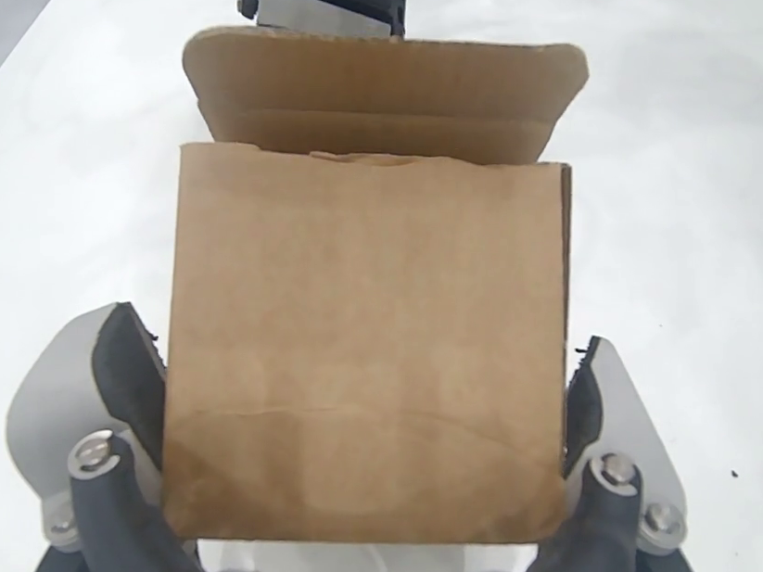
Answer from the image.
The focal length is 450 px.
<question>width of the cardboard near (373, 256)?
A: 8.5 cm
B: 16.4 cm</question>
<answer>A: 8.5 cm</answer>
